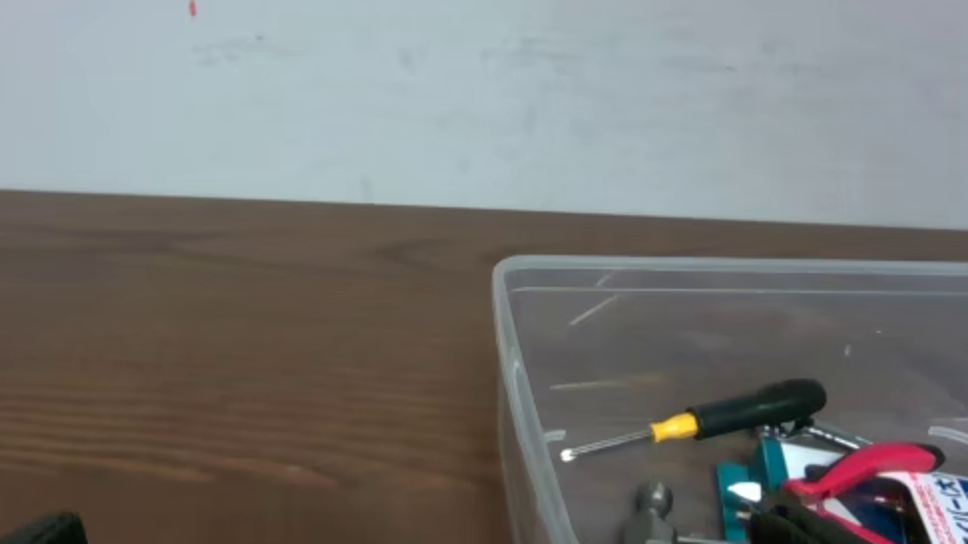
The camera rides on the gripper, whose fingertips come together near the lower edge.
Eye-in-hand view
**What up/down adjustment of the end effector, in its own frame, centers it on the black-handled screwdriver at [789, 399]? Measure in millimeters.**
Move the gripper 122 millimeters down.

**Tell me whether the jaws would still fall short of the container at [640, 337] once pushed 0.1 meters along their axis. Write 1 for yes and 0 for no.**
1

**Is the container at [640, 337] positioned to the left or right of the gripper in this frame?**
Pretty sure it's right.

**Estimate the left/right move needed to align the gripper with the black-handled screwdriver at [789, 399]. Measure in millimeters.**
Roughly 184 millimeters right.

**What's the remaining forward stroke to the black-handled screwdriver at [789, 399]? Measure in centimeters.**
About 21.5 centimeters along the axis.

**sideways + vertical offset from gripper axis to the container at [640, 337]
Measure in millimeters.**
It's 108 millimeters right and 98 millimeters down in the gripper's frame.

